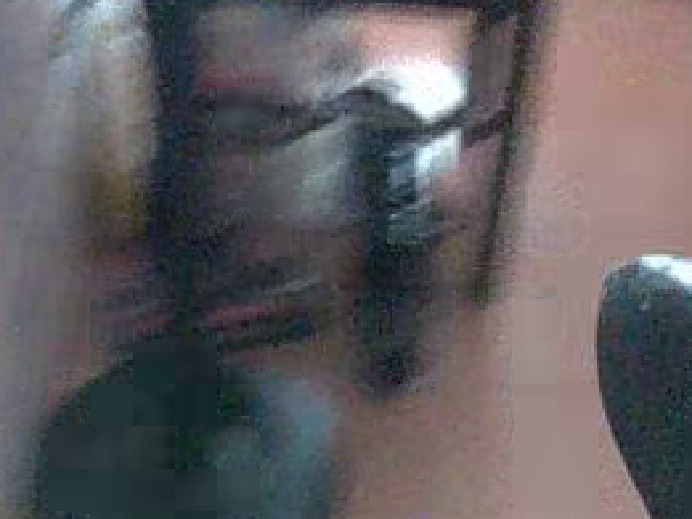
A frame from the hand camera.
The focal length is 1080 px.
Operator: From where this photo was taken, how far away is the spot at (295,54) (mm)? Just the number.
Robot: 1067
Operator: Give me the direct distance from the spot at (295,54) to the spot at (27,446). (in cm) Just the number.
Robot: 45.8
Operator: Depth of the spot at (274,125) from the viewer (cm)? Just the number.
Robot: 110.3
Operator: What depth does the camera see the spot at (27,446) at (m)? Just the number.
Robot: 0.884
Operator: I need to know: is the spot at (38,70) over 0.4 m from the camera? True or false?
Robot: true
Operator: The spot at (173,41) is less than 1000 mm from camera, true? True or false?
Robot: true
